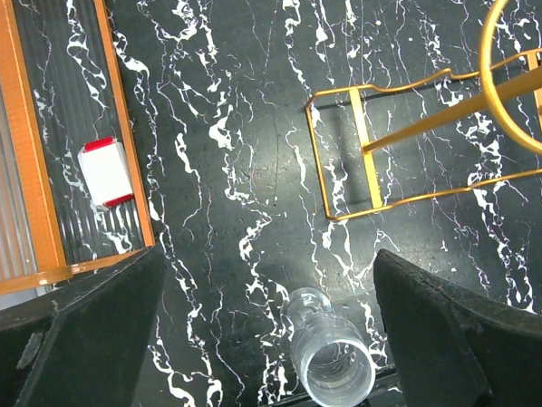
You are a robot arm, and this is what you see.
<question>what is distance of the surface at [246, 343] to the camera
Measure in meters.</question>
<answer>around 0.454 m</answer>
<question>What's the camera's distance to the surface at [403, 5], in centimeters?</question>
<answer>around 47.8 cm</answer>
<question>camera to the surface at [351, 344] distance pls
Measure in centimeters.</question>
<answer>around 30.8 cm</answer>
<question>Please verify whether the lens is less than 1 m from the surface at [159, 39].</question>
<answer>yes</answer>
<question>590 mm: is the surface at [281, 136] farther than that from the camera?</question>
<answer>no</answer>
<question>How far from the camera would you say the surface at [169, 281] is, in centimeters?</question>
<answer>around 45.0 cm</answer>
